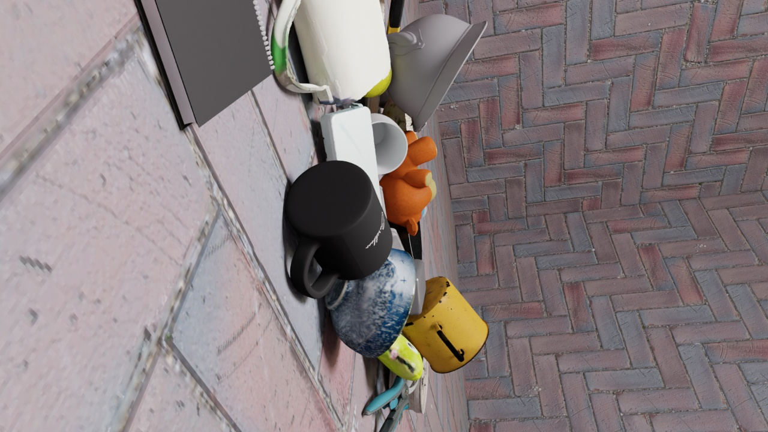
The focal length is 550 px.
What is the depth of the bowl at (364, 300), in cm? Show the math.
Edges: (331, 320), (415, 271)
True span: about 9.8 cm
Span in the image = sqrt((415 - 331)^2 + (320 - 271)^2) = 97 px
Depth = focal length * true span / span in the image = 550 * 9.8 / 97 = 55.6 cm
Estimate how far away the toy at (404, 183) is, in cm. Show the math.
Edges: (431, 138), (390, 222)
True span: about 15.1 cm
Span in the image = sqrt((431 - 390)^2 + (222 - 138)^2) = 93 px
Depth = focal length * true span / span in the image = 550 * 15.1 / 93 = 89.3 cm
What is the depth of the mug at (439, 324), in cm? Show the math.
Edges: (425, 281), (482, 348)
True span: about 12.0 cm
Span in the image = sqrt((482 - 425)^2 + (348 - 281)^2) = 88 px
Depth = focal length * true span / span in the image = 550 * 12.0 / 88 = 75.0 cm
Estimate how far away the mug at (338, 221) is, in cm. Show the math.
Edges: (324, 161), (324, 296)
True span: about 12.2 cm
Span in the image = 296 - 161 = 135 px
Depth = focal length * true span / span in the image = 550 * 12.2 / 135 = 49.7 cm
